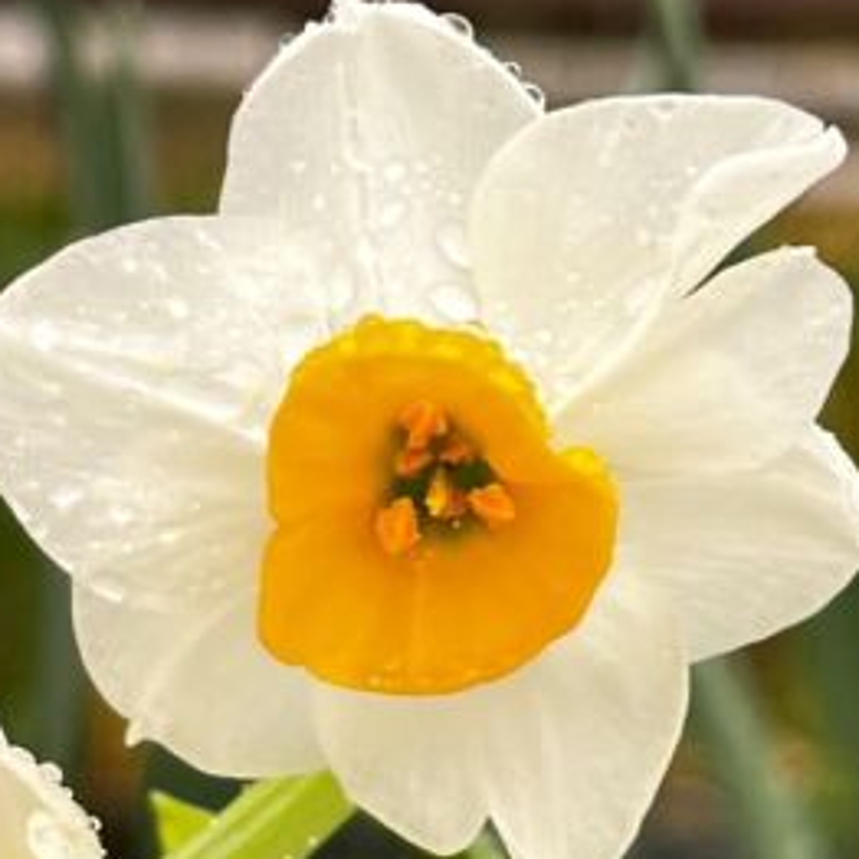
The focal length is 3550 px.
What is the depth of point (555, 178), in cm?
15.2
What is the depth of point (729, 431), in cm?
15.4
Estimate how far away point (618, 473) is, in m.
0.156
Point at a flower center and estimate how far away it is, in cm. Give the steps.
Location: (424, 516)
Edges: (391, 319), (450, 690)
Size in the image = sqrt((450 - 391)^2 + (690 - 319)^2) = 376 px
Physical size ≈ 1.6 cm
Distance from the camera = focal length * physical size / size in the image = 3550 * 1.6 / 376 = 15.1 cm
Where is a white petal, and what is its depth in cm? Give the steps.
Location: (145, 398)
Edges: (80, 581), (211, 221)
Size in the image = sqrt((211 - 80)^2 + (581 - 221)^2) = 383 px
Physical size ≈ 1.7 cm
Distance from the camera = focal length * physical size / size in the image = 3550 * 1.7 / 383 = 15.8 cm
